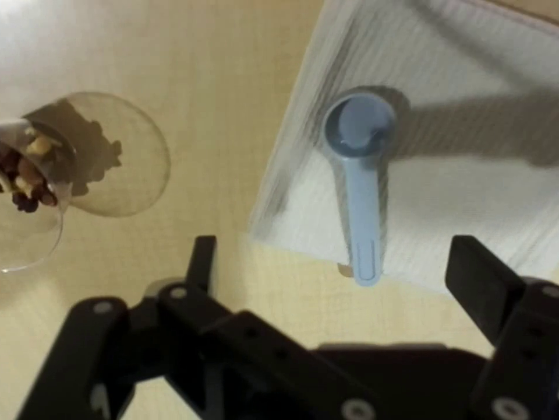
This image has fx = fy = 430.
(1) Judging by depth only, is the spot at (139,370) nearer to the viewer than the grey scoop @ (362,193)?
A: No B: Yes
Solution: B
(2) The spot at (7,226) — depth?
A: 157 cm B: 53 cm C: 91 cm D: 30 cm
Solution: D
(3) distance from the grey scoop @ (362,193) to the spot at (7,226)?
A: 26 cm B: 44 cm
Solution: A
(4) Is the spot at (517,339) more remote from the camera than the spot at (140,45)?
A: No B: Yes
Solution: A
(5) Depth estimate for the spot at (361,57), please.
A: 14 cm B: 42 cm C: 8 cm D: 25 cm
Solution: D
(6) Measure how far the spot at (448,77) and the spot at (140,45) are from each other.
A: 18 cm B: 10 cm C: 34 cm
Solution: A
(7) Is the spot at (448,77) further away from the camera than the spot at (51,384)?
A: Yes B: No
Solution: A
